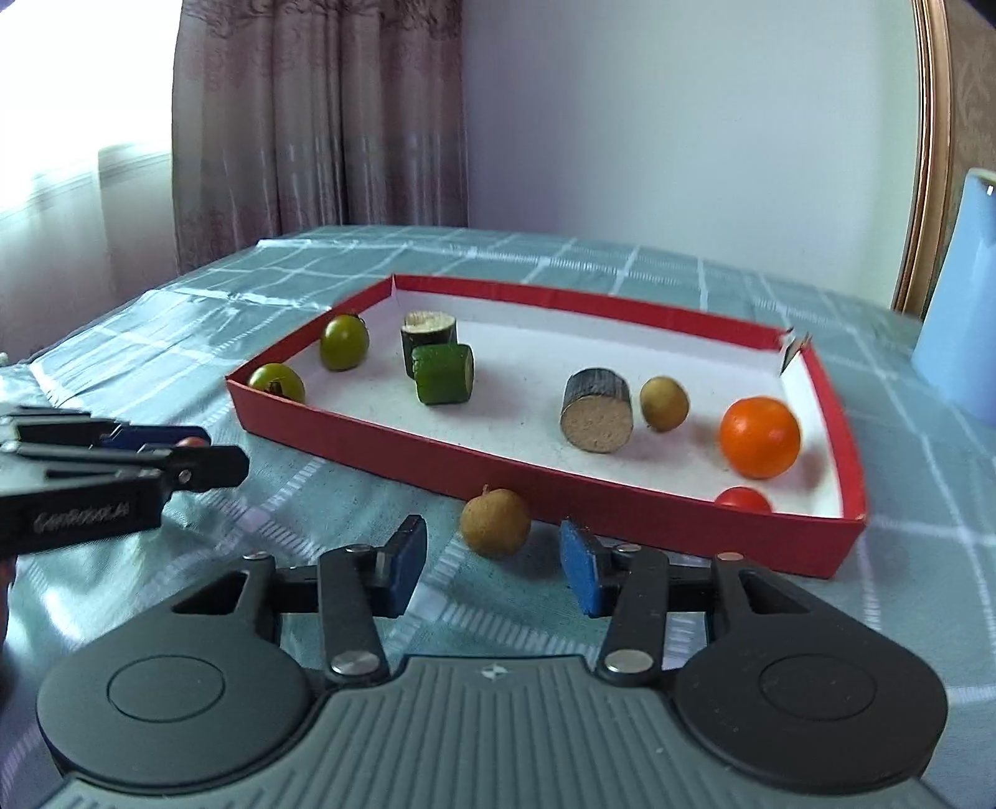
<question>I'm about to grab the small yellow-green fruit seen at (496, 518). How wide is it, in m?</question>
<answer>0.026m</answer>
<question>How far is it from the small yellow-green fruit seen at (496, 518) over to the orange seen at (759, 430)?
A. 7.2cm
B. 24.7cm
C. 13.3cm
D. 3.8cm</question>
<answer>C</answer>
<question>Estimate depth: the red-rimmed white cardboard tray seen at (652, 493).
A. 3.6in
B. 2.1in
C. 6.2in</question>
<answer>C</answer>
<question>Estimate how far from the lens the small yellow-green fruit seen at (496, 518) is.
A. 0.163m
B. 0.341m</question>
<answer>A</answer>
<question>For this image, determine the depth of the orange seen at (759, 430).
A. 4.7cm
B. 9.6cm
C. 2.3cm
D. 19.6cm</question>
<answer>D</answer>
